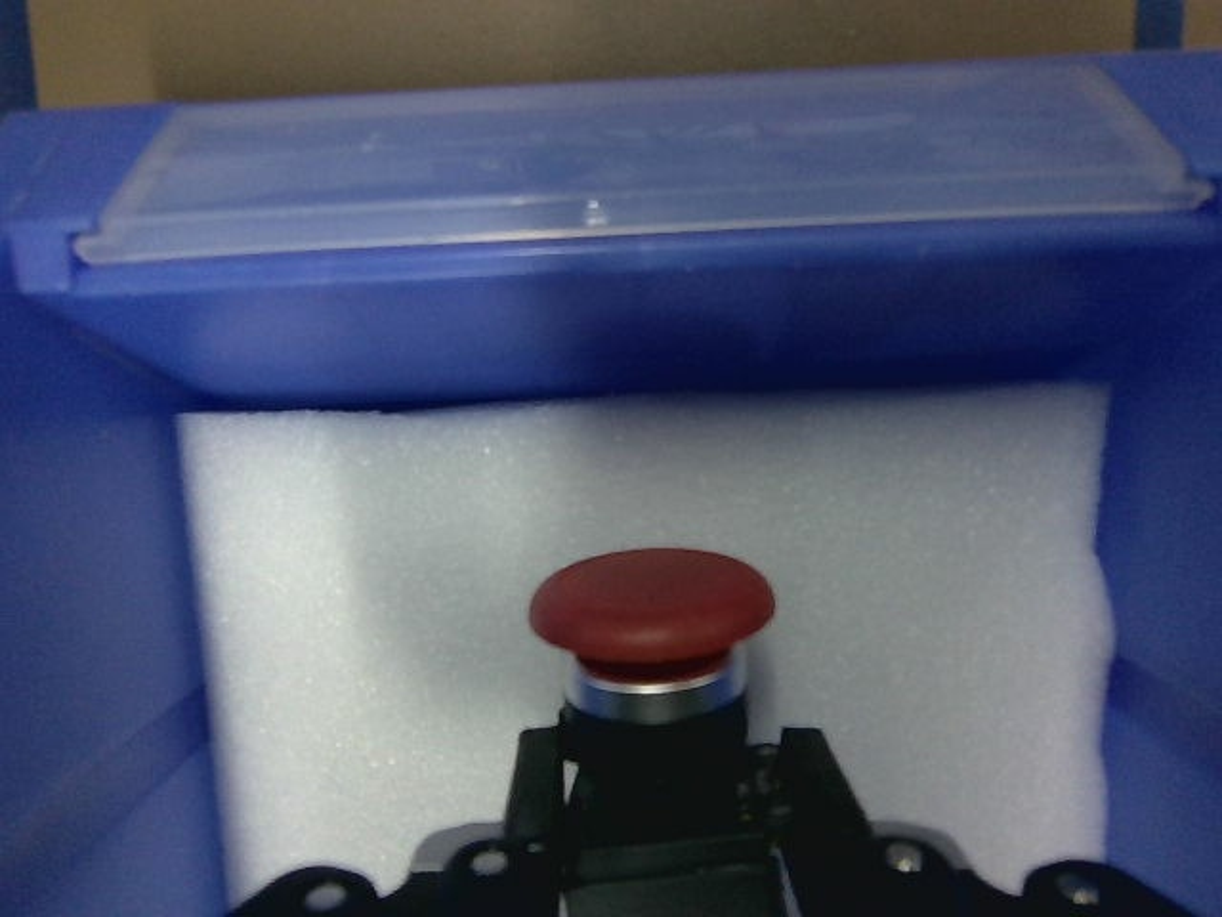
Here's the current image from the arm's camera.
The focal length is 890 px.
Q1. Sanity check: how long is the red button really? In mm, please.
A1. Estimated 38 mm.

